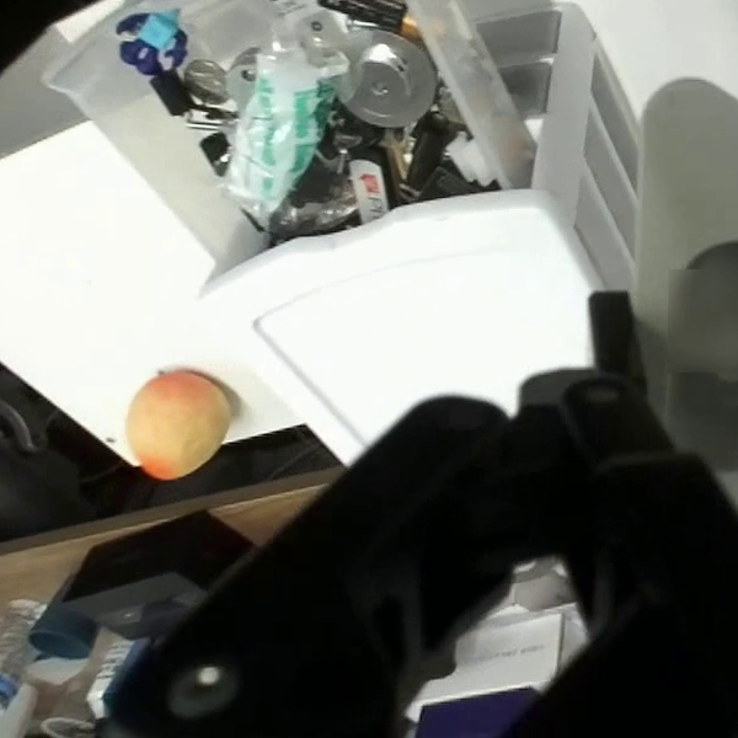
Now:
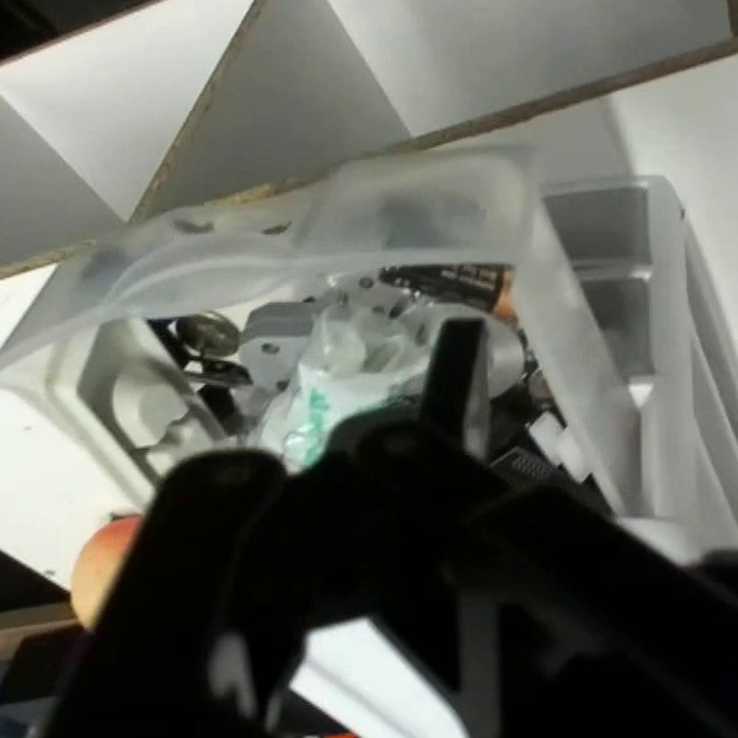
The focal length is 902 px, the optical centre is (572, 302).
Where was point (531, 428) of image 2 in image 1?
[449, 149]
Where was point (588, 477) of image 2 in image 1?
[492, 181]
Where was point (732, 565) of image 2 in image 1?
on the gripper
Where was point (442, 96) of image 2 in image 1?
hidden
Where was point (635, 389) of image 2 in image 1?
[530, 123]
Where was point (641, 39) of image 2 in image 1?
out of view
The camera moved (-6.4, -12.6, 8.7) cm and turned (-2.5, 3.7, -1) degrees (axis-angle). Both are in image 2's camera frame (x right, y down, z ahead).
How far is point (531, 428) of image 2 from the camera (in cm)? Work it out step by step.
Same point in image 1: (449, 149)
Lens distortion: small
Without the rotation = (449, 149) rotated by (2.5, -3.7, 1) degrees = (391, 104)
Disparity in y = 104 - 428 = -324 px
Pixels from centre = 104 - 302 = -198 px
Depth = (focal length * move down - pixels from centre * move ahead) / disparity = (902 * (-12.6) - (-198) * 8.7) / (-324) = (-11365.2 - (-1722.6)) / (-324) = -9642.6 / (-324) = 29.8 cm
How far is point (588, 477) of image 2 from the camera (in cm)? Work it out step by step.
Same point in image 1: (492, 181)
Lens distortion: small
Without the rotation = (492, 181) rotated by (2.5, -3.7, 1) degrees = (435, 138)
Disparity in y = 138 - 477 = -339 px
Pixels from centre = 138 - 302 = -164 px
Depth = (focal length * move down - pixels from centre * move ahead) / disparity = (902 * (-12.6) - (-164) * 8.7) / (-339) = (-11365.2 - (-1426.8)) / (-339) = -9938.4 / (-339) = 29.3 cm
